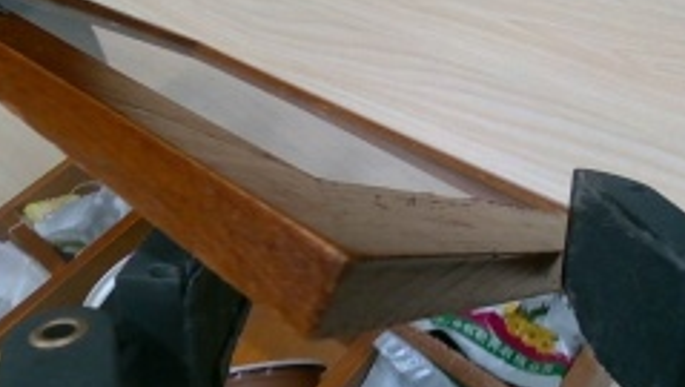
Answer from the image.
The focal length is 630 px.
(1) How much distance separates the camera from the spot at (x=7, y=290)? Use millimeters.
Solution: 290mm or so.
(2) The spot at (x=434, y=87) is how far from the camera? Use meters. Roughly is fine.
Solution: The spot at (x=434, y=87) sits about 0.38m away.
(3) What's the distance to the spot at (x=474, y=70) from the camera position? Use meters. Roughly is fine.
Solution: The camera is 0.38m from the spot at (x=474, y=70).
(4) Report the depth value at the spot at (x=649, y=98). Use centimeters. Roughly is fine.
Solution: Estimated at 34cm.
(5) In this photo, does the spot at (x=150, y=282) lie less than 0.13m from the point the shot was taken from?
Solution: yes
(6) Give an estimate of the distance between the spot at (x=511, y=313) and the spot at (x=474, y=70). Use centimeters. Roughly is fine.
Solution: Approximately 20cm.
